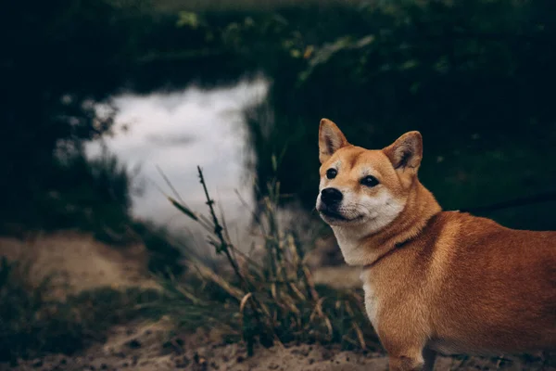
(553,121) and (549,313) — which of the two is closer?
(549,313)

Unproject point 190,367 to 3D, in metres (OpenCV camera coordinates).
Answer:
(-0.66, 1.38, 4.19)

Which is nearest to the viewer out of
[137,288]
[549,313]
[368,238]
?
[549,313]

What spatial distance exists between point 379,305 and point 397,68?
6.74 ft

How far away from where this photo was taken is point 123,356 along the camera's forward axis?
4609 millimetres

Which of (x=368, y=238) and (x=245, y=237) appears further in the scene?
(x=245, y=237)

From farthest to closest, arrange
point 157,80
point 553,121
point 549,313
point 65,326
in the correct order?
point 157,80, point 65,326, point 553,121, point 549,313

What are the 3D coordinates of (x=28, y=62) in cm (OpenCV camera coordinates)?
(-297, -146, 657)

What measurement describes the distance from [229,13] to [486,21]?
8213mm

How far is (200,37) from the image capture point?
440 inches

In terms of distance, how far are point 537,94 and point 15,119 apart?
18.9ft

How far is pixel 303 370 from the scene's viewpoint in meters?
3.74

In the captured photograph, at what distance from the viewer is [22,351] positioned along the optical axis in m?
4.62

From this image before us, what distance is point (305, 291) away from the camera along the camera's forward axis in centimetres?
459

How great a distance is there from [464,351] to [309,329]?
163 cm

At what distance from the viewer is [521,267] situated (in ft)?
8.61

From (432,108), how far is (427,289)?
184 cm

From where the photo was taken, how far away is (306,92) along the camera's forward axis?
711cm

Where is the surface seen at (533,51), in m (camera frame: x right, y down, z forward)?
(1.76, -0.93, 3.83)

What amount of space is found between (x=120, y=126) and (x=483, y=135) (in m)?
4.73

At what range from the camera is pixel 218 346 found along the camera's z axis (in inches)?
174

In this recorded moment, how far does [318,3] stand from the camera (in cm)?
985

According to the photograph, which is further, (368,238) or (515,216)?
(515,216)
